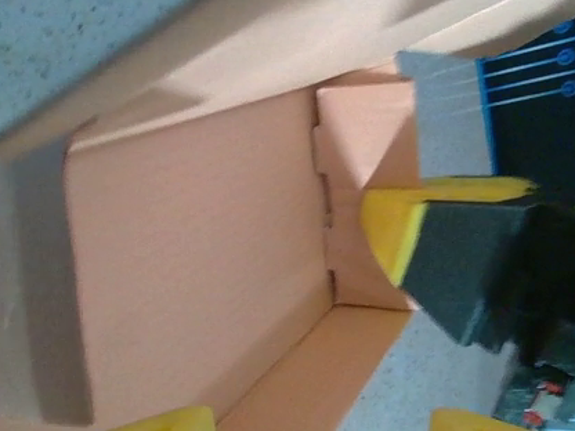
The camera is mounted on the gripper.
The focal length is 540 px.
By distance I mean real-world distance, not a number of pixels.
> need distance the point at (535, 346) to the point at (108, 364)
5.1 inches
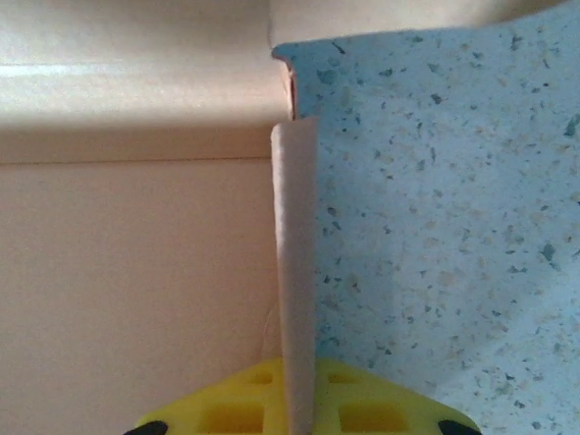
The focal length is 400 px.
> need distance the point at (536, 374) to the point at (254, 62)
4.3 inches
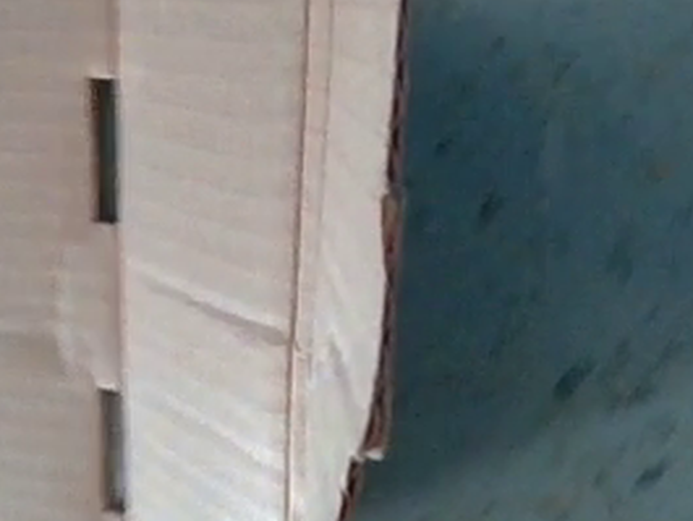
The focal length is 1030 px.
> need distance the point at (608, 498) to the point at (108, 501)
3.0 inches
